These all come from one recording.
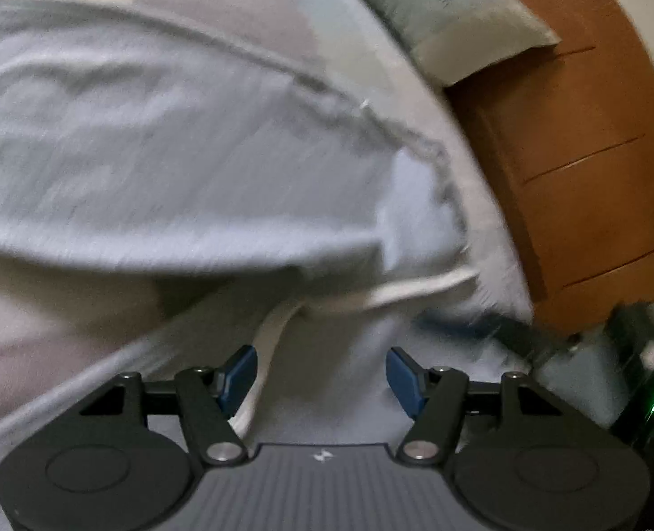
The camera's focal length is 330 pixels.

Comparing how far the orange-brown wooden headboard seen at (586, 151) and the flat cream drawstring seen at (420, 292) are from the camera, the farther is the orange-brown wooden headboard.
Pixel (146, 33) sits 18 centimetres from the camera.
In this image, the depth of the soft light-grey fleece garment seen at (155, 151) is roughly 17 centimetres.
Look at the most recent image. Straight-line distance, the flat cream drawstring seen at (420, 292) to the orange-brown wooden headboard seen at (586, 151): 64 centimetres.
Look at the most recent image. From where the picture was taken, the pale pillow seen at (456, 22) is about 55 centimetres away.
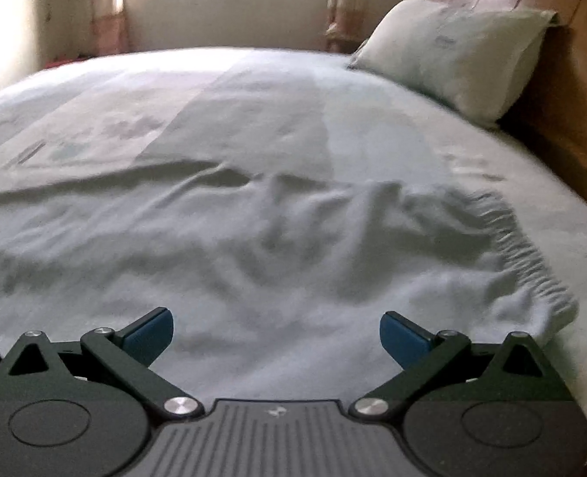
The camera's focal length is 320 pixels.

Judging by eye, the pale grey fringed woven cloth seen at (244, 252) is 23 centimetres from the camera.
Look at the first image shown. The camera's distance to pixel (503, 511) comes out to 4 centimetres.
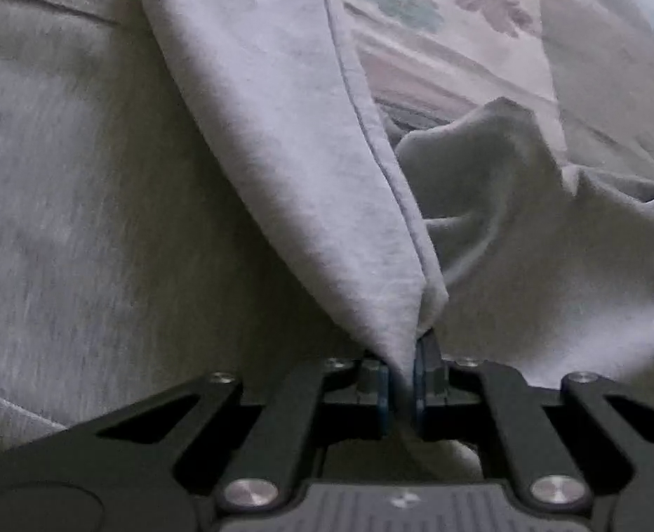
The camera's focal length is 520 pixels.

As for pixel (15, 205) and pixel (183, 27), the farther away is pixel (183, 27).
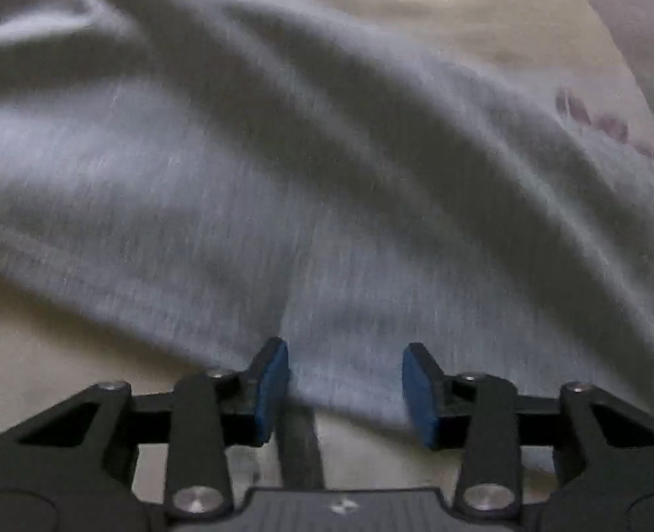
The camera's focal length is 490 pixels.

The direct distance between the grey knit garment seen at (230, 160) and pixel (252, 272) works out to 4 centimetres.
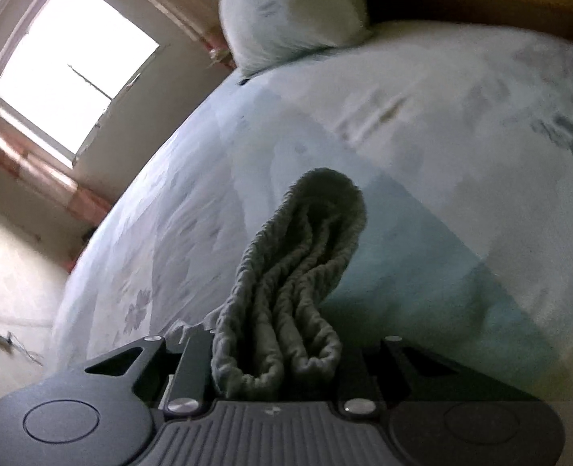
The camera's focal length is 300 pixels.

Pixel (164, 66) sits 214 centimetres from the camera.
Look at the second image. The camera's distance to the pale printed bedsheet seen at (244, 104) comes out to 54 centimetres.
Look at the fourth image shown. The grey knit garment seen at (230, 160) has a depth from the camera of 19 centimetres.
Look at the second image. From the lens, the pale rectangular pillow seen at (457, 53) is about 61 centimetres away.
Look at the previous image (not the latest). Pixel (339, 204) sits 19 centimetres from the camera.
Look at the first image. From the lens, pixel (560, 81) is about 57 centimetres away.
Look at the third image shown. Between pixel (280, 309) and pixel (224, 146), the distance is 6 centimetres.
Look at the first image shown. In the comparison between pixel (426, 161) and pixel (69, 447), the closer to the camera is pixel (69, 447).
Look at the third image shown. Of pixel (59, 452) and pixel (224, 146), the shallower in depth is pixel (59, 452).
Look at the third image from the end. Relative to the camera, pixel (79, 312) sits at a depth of 16 centimetres.
